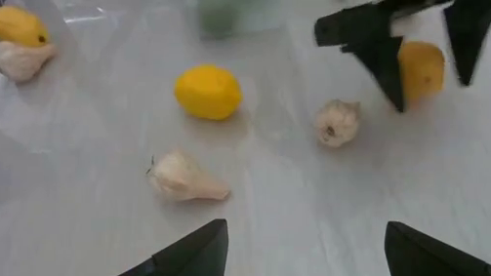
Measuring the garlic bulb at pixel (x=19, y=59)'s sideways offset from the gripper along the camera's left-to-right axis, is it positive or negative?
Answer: negative
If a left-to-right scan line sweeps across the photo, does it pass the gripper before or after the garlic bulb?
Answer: after
